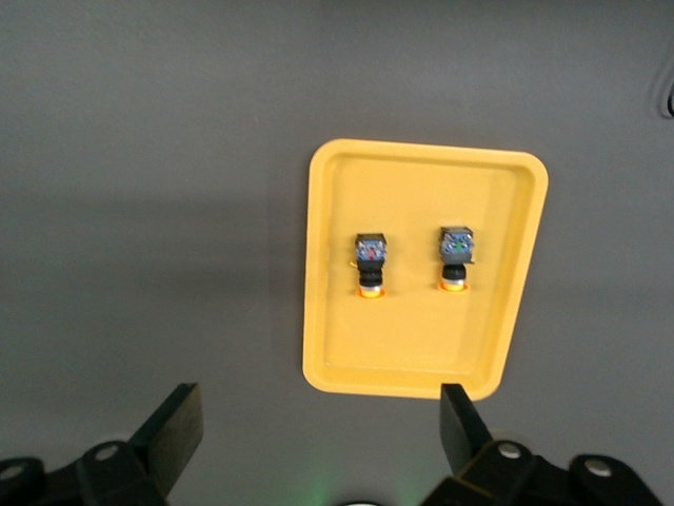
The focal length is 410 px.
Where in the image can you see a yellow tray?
column 421, row 359
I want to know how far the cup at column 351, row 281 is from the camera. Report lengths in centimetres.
Cup not visible.
